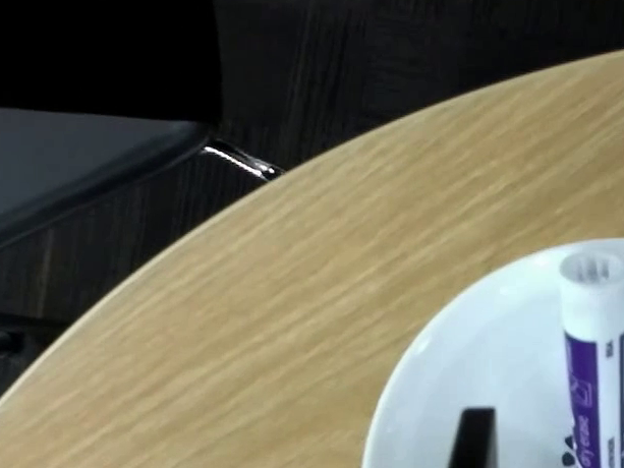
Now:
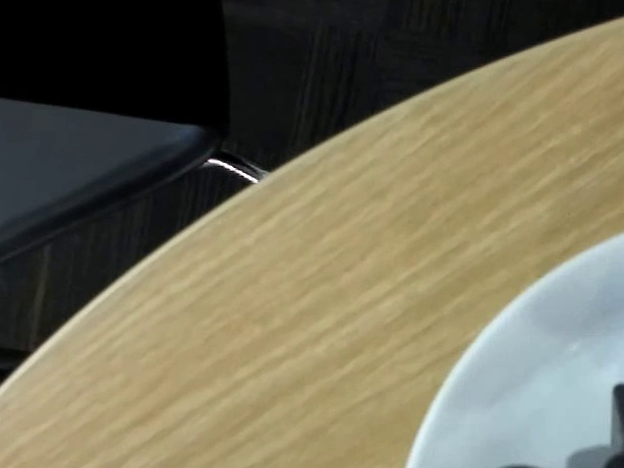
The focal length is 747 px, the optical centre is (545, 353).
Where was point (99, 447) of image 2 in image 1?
[115, 412]
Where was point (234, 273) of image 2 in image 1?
[221, 274]
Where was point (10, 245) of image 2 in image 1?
[24, 225]
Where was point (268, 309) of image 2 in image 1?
[248, 304]
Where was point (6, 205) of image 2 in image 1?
[20, 188]
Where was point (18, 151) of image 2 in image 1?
[30, 139]
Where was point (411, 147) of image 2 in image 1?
[362, 175]
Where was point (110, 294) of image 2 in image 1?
[121, 290]
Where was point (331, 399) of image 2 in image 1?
[299, 376]
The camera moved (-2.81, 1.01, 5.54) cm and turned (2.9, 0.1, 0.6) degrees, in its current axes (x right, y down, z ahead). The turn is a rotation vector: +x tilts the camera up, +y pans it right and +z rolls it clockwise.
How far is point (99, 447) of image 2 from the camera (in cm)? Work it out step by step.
Same point in image 1: (115, 412)
Lens distortion: small
Without the rotation = (115, 412) rotated by (-2.9, -0.1, -0.6) degrees = (112, 455)
Parallax in x = 112 − 99 = 13 px
Pixels from centre = 112 − 545 = -433 px
Depth = (focal length × move right − pixels from centre × move ahead) / parallax = (747 × (-2.81) − (-433) × 5.54) / 13 = (-2099.07 − (-2398.82)) / 13 = 299.75 / 13 = 23.1 cm
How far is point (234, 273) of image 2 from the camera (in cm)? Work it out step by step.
Same point in image 1: (221, 274)
Lens distortion: small
Without the rotation = (221, 274) rotated by (-2.9, -0.1, -0.6) degrees = (220, 315)
Parallax in y = 315 − 273 = 42 px
Pixels from centre = 315 − 353 = -38 px
Depth = (focal length × move down − pixels from centre × move ahead) / parallax = (747 × 1.01 − (-38) × 5.54) / 42 = (754.47 − (-210.52)) / 42 = 964.99 / 42 = 23.0 cm
